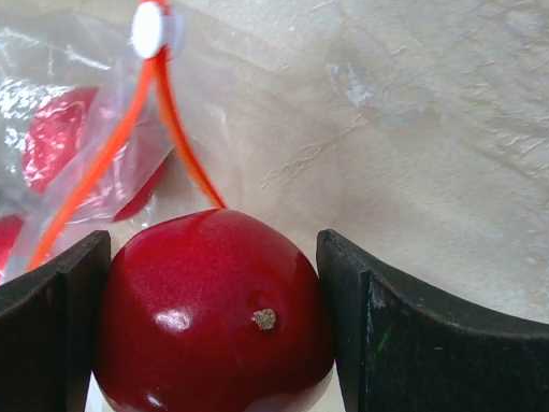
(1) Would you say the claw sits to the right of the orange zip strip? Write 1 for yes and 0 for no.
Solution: 1
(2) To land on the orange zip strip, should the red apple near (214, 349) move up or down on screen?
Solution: Up
